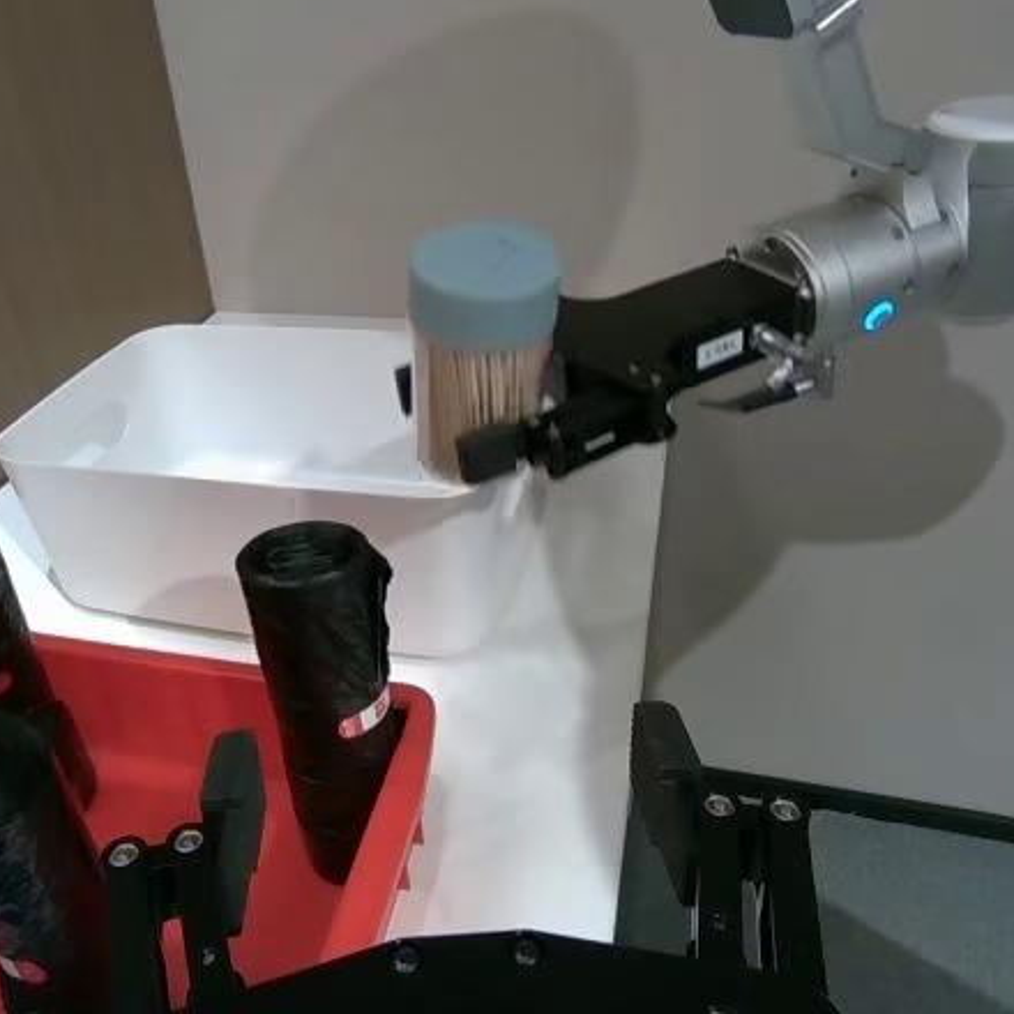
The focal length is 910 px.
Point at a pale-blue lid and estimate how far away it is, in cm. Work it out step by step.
Pixel: (485, 277)
Edge pixels: (411, 285), (558, 285)
Size in the image = 558 - 411 = 147 px
Physical size ≈ 4.8 cm
Distance from the camera = focal length * physical size / size in the image = 910 * 4.8 / 147 = 29.7 cm
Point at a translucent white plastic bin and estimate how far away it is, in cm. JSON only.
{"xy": [199, 439], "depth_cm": 69.8}
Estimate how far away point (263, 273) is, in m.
0.96
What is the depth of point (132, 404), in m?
0.65
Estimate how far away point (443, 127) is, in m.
0.83
